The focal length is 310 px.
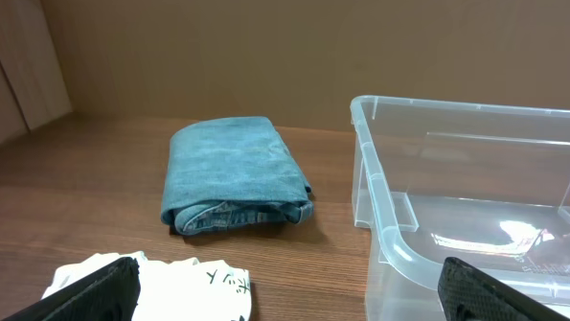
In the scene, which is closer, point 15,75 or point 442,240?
point 442,240

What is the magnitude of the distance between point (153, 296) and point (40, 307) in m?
0.21

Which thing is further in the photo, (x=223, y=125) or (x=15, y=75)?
(x=15, y=75)

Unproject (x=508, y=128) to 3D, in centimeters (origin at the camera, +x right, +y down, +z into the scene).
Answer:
(27.1, -3.8, 36.8)

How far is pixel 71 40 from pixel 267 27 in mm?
378

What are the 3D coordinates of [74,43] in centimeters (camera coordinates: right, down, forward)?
(-40.0, -22.2, 59.6)

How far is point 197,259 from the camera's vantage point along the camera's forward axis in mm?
319

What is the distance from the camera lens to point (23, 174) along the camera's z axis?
0.44m

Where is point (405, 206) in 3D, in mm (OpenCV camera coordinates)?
(157, 60, 399)

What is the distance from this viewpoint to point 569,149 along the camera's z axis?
37.0 cm

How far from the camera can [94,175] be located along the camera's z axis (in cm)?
44.7

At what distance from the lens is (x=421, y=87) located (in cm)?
55.3

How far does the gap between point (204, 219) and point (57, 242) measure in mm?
158

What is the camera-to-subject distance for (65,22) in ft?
1.90

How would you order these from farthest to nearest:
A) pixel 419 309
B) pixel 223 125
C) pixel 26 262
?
pixel 223 125 → pixel 26 262 → pixel 419 309

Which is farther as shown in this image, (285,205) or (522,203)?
(522,203)

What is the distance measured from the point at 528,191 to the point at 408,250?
14.15 inches

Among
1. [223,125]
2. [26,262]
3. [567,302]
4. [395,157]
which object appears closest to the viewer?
[567,302]

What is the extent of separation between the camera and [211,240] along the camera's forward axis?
34.3cm

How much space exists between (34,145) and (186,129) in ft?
0.87

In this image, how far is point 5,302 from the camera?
0.885 feet

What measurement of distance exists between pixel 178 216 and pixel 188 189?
0.04m

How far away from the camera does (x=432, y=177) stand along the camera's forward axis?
1.345 feet
